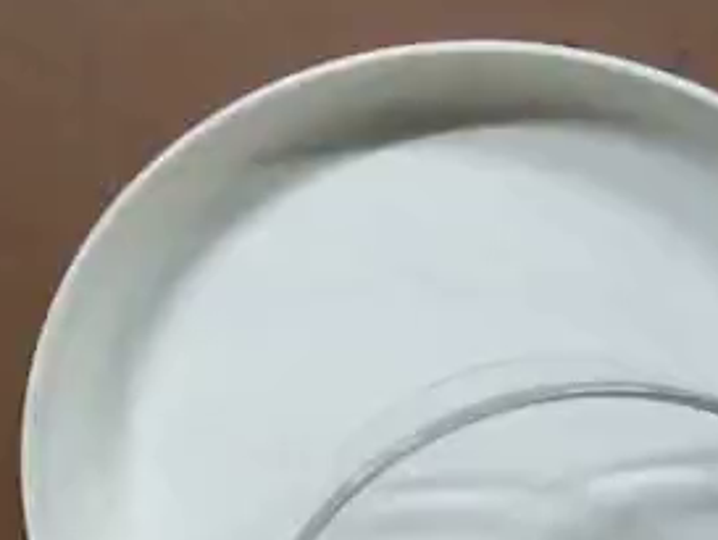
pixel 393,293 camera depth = 8 inches
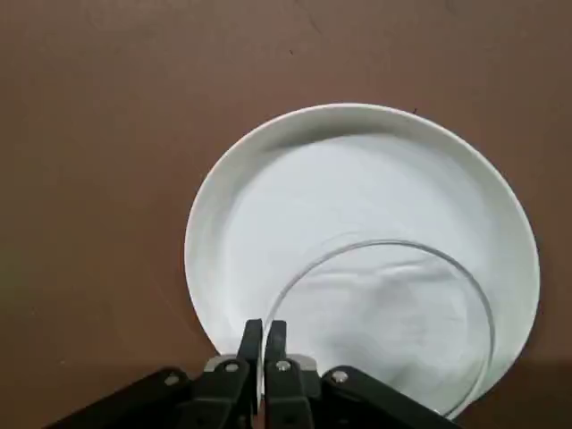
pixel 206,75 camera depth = 8 inches
